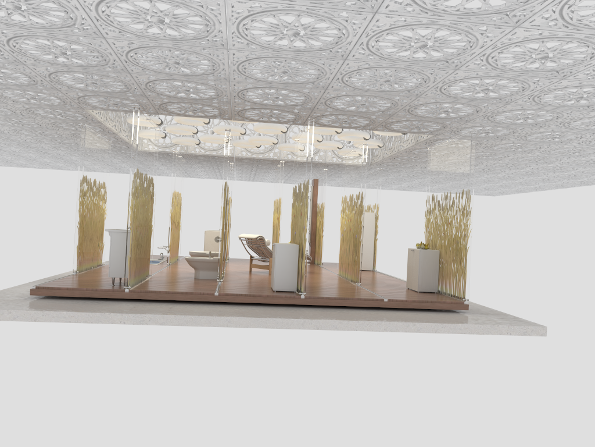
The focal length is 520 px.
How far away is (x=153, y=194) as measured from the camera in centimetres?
883

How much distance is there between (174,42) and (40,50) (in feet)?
5.52

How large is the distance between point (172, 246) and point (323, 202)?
4.33 m

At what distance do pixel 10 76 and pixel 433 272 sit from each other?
7.01 meters

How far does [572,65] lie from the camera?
5286mm

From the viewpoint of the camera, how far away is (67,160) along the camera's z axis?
16621 mm

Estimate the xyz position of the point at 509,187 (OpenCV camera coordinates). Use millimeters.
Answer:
(7469, -1260, 18172)

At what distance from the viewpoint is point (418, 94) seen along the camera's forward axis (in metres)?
6.68

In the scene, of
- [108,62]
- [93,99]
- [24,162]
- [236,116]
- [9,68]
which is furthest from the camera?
[24,162]

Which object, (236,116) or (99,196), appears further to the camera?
(99,196)

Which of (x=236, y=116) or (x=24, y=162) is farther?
(x=24, y=162)

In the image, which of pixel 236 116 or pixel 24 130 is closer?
pixel 236 116

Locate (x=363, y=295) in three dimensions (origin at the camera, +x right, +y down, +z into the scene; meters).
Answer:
(1.01, 1.11, 7.91)

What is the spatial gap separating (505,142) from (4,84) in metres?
8.42

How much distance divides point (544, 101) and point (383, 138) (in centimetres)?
641

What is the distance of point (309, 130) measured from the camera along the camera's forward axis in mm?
7916

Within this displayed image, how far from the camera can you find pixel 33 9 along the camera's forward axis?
4.54 meters

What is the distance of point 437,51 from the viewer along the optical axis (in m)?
5.08

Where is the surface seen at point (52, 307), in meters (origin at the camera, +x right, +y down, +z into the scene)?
(-3.09, 1.05, 6.51)

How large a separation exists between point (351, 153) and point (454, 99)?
374cm

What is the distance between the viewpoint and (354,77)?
19.9ft

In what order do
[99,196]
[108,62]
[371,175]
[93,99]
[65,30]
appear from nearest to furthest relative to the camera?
[65,30] < [108,62] < [93,99] < [99,196] < [371,175]

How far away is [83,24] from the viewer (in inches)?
191
